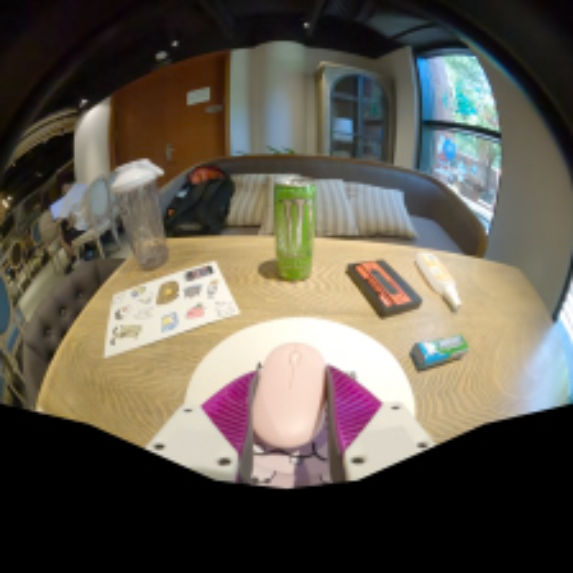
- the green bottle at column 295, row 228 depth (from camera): 29.8 cm
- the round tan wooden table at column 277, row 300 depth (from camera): 31.6 cm
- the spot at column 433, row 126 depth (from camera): 134.9 cm
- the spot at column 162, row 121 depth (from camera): 202.4 cm
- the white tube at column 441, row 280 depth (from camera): 32.4 cm
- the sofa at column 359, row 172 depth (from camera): 121.3 cm
